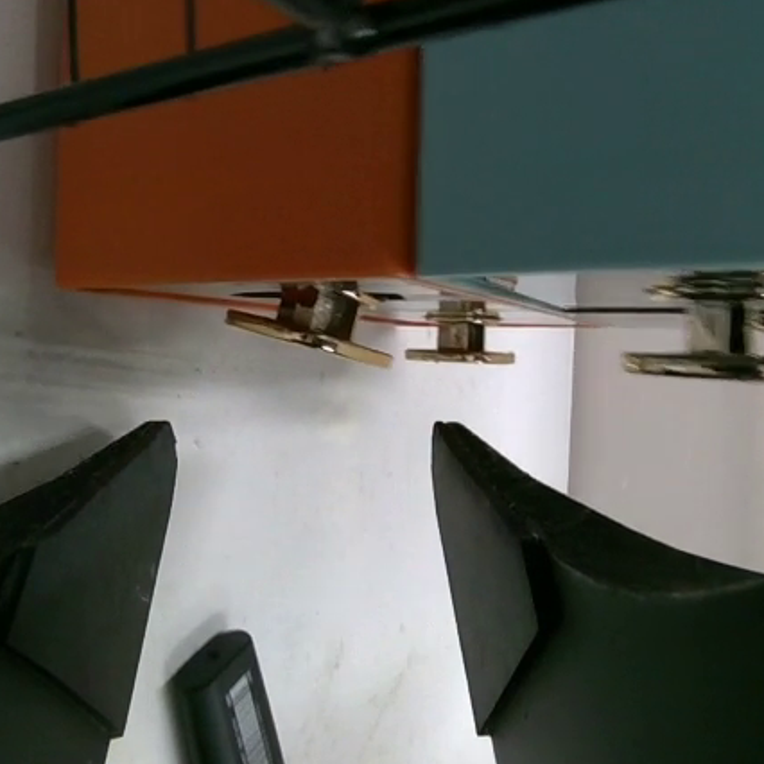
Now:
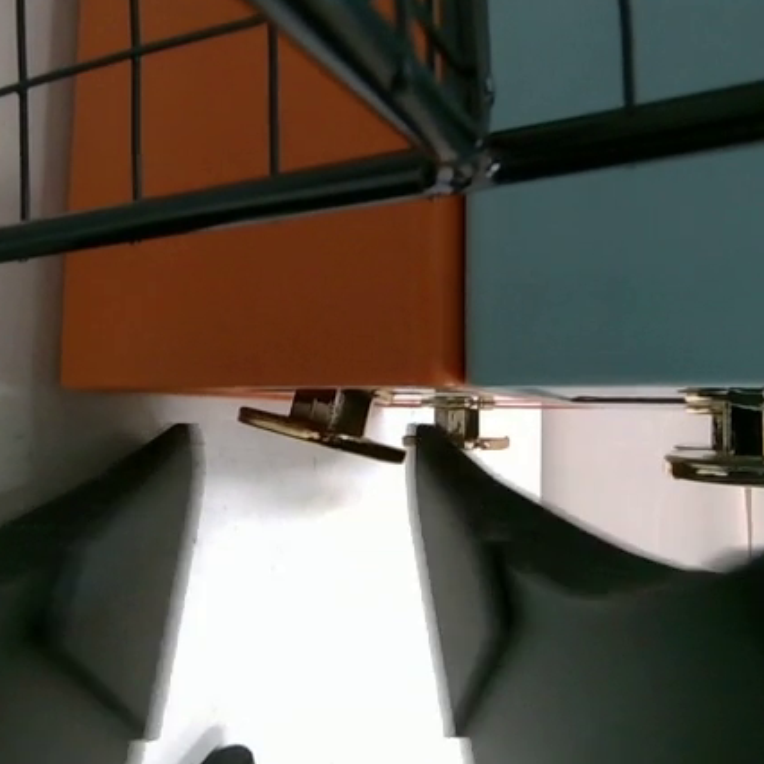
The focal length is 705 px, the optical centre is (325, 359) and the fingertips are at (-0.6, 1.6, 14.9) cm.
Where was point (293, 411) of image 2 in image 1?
[279, 315]
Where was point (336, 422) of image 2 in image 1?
[320, 326]
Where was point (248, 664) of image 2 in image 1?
[251, 559]
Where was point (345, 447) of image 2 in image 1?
[329, 348]
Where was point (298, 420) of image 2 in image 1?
[282, 322]
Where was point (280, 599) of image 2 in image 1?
[285, 502]
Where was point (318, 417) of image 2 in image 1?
[302, 320]
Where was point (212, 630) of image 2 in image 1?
[215, 525]
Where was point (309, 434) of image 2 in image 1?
[292, 335]
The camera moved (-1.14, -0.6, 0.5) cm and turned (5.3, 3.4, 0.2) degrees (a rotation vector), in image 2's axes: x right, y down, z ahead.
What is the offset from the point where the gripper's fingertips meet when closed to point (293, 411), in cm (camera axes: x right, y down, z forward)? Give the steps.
Match in image 1: (279, 315)
Lens distortion: small
Corrected for the turn = (279, 315) rotated by (-5.3, -3.4, -0.2) degrees = (237, 380)
Shift in x = 237 − 293 = -56 px
Pixels from centre = 237 − 325 = -88 px
Depth = (focal length × move right − pixels from centre × move ahead) / shift = (705 × (-1.14) − (-88) × 0.5) / (-56) = (-803.7 − (-44)) / (-56) = -759.7 / (-56) = 13.6 cm
Right of the camera = (x − centre x) × depth / focal length = (293 − 325) × 13.6 / 705 = -0.6 cm
Down from the camera = (y − centre y) × depth / focal length = (411 − 359) × 13.6 / 705 = 1.0 cm
From the fingertips = (right, down, depth) − fingertips = (-0.6, 1.0, 13.6) − (-0.6, 1.6, 14.9) = (0.0, -0.6, -1.3) cm
Between the fingers? maybe
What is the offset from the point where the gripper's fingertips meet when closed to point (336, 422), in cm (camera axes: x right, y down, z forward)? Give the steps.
Match in image 1: (320, 326)
Lens distortion: small
Corrected for the turn = (320, 326) rotated by (-5.3, -3.4, -0.2) degrees = (278, 391)
Shift in x = 278 − 336 = -58 px
Pixels from centre = 278 − 325 = -47 px
Depth = (focal length × move right − pixels from centre × move ahead) / shift = (705 × (-1.14) − (-47) × 0.5) / (-58) = (-803.7 − (-23.5)) / (-58) = -780.2 / (-58) = 13.5 cm
Right of the camera = (x − centre x) × depth / focal length = (336 − 325) × 13.5 / 705 = 0.2 cm
Down from the camera = (y − centre y) × depth / focal length = (422 − 359) × 13.5 / 705 = 1.2 cm
From the fingertips = (right, down, depth) − fingertips = (0.2, 1.2, 13.5) − (-0.6, 1.6, 14.9) = (0.8, -0.4, -1.4) cm
Between the fingers? maybe
